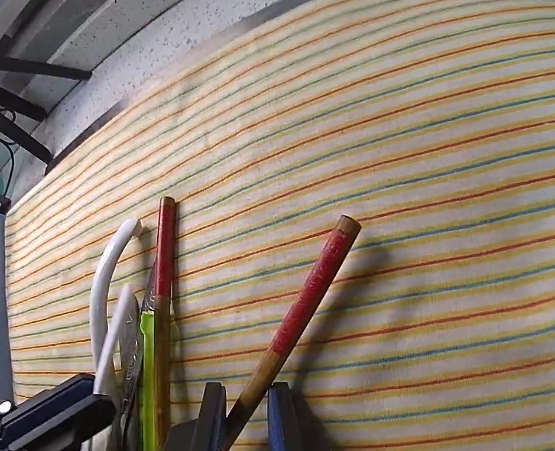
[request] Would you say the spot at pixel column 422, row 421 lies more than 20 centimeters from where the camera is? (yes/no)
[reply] no
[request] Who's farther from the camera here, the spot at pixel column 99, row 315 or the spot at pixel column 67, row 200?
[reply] the spot at pixel column 67, row 200
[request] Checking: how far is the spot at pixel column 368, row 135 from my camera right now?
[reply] ~12.6 centimeters
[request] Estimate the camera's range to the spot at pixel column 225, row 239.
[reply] ~14.5 centimeters
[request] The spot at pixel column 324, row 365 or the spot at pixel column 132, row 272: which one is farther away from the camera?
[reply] the spot at pixel column 132, row 272
